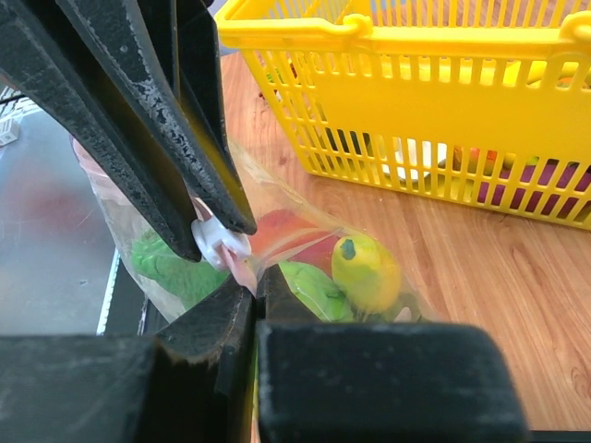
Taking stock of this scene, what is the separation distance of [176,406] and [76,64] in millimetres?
72

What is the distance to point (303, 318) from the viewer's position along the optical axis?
0.09 metres

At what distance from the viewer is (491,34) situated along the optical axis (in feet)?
0.88

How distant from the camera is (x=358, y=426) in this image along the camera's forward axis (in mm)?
29

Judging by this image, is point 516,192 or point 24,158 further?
point 24,158

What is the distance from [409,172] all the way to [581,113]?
171 mm

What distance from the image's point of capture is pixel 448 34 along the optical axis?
28.0cm

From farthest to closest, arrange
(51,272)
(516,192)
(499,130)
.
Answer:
1. (51,272)
2. (516,192)
3. (499,130)

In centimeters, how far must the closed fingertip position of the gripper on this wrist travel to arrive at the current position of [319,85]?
28.1

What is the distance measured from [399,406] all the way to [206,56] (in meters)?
0.12

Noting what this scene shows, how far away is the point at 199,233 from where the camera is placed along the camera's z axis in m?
0.10

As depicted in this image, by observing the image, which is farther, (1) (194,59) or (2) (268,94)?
(2) (268,94)

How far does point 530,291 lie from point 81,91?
43.2 cm

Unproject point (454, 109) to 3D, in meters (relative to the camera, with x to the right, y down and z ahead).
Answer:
(0.136, -0.096, 0.344)

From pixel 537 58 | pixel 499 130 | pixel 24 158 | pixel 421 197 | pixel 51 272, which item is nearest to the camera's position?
pixel 537 58

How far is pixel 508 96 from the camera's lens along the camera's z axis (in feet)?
1.02

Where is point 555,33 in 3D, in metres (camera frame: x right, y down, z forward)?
(0.162, -0.118, 0.253)

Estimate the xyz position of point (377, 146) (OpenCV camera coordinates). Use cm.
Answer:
(8.8, -8.1, 43.1)

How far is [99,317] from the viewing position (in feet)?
1.63

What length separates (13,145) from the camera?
796 mm

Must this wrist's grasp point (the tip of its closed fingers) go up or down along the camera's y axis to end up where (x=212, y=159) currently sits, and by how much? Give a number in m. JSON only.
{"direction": "up", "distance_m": 0.032}

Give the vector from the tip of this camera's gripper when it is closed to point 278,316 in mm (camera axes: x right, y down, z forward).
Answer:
(10, 4, -60)

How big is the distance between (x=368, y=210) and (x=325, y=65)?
0.652 feet

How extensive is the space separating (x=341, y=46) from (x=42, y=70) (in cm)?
28.2

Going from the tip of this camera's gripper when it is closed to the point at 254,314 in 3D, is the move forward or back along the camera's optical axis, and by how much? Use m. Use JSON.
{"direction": "back", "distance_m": 0.049}

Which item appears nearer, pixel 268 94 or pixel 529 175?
pixel 529 175

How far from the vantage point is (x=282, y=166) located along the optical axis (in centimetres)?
57.9
